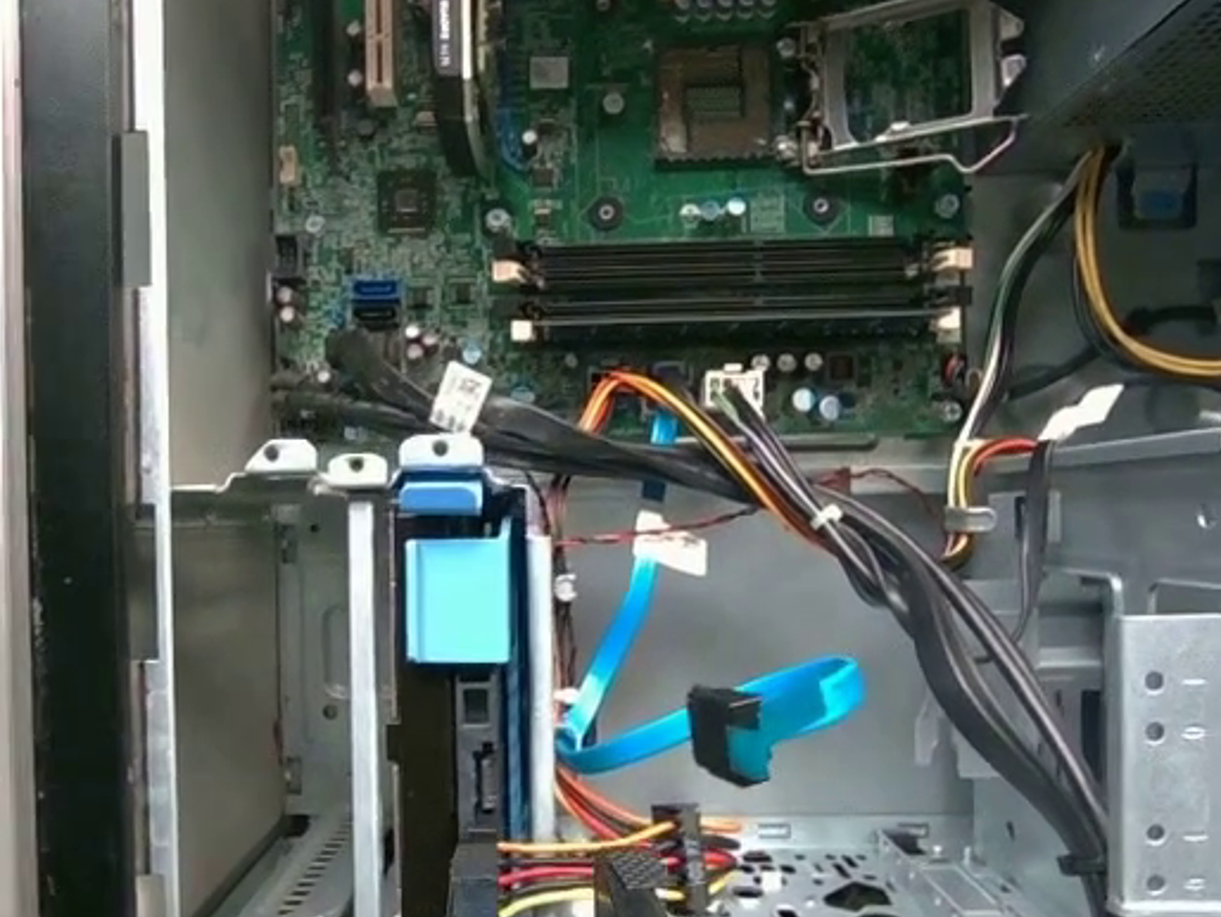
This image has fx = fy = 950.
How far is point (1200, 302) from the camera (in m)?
0.329
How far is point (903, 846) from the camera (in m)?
0.337
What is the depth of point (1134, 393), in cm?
32.7
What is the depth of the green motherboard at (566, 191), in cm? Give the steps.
Actual size ≈ 24.3 cm
Endpoints: (276, 191), (963, 191)
Size in the image = 963 - 276 = 687 px
Depth = focal length * actual size / size in the image = 950 * 24.3 / 687 = 33.6 cm
